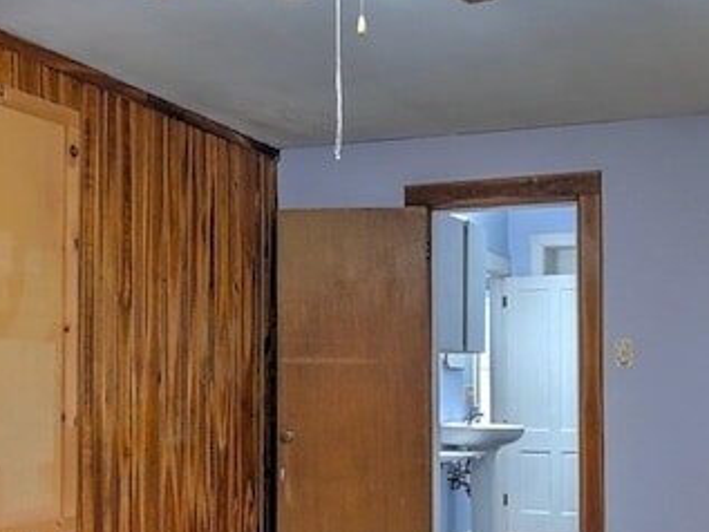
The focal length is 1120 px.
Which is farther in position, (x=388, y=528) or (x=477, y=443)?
(x=477, y=443)

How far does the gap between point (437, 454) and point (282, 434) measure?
763 mm

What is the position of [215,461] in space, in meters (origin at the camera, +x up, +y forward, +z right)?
(-0.90, 5.10, -0.64)

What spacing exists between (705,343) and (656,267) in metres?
0.40

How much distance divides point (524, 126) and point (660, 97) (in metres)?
0.72

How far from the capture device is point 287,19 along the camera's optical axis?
3.72 m

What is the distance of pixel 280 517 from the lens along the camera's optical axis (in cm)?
538

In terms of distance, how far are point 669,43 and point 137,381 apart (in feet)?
7.93

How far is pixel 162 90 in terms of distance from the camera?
15.2 ft

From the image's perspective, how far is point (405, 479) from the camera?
5311 millimetres

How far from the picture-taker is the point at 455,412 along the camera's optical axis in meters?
7.60

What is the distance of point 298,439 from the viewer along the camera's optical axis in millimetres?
5432

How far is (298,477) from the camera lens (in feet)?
17.7

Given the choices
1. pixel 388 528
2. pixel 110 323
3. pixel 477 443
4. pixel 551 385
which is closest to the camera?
pixel 110 323

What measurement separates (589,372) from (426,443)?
858 millimetres

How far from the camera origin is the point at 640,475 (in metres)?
4.93

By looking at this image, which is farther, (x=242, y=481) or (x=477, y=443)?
(x=477, y=443)

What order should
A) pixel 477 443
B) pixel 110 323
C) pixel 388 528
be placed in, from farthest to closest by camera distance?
pixel 477 443 > pixel 388 528 > pixel 110 323

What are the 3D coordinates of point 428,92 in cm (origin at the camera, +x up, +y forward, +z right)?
(70, 461, 30)

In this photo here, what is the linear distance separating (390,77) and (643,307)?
5.26 ft

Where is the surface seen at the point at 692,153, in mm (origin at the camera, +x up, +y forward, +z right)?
(499, 5020, 1504)

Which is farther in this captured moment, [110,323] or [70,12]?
[110,323]

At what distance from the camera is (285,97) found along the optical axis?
15.5ft
